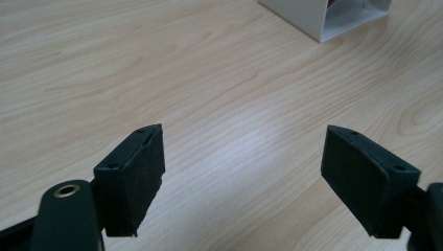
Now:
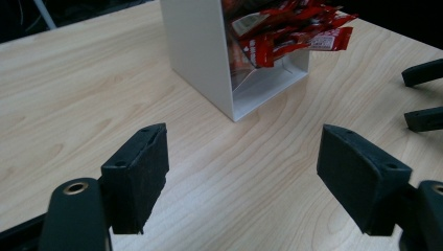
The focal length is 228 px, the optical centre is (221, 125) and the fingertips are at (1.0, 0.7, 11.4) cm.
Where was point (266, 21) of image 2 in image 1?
out of view
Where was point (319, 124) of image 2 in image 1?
[400, 51]
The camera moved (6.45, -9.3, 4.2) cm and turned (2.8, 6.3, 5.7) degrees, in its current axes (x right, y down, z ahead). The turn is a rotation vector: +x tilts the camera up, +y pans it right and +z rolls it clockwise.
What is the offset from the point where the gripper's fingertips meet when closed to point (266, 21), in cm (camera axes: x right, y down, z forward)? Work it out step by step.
Match in image 1: out of view, so can't triangulate
Estimated depth ≈ 17.3 cm
Right of the camera = (x − centre x) × depth ÷ focal length = (266 − 221) × 17.3 ÷ 228 = 3.4 cm
Down from the camera = (y − centre y) × depth ÷ focal length = (21 − 125) × 17.3 ÷ 228 = -7.9 cm
From the fingertips = (right, down, depth) − fingertips = (3.4, -7.9, 17.3) − (1.0, 0.7, 11.4) = (2.4, -8.6, 5.9) cm
Would closing now pinch that exact spot? no
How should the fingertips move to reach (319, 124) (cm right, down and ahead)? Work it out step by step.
Match in image 1: (400, 51)
Lens distortion: small
With the camera's turn undone = (400, 51) rotated by (-2.8, -6.3, -5.7) degrees = (354, 53)
Parallax in y = 53 − 124 = -71 px
Pixels from centre = 53 − 125 = -72 px
Depth = (focal length × move down − pixels from centre × move ahead) ÷ parallax = (228 × (-9.3) − (-72) × 4.2) ÷ (-71) = (-2120.4 − (-302.4)) ÷ (-71) = -1818 ÷ (-71) = 25.6 cm
Right of the camera = (x − centre x) × depth ÷ focal length = (319 − 221) × 25.6 ÷ 228 = 11.0 cm
Down from the camera = (y − centre y) × depth ÷ focal length = (124 − 125) × 25.6 ÷ 228 = -0.1 cm
From the fingertips = (right, down, depth) − fingertips = (11.0, -0.1, 25.6) − (1.0, 0.7, 11.4) = (10.0, -0.8, 14.2) cm
Would closing now pinch that exact spot? no
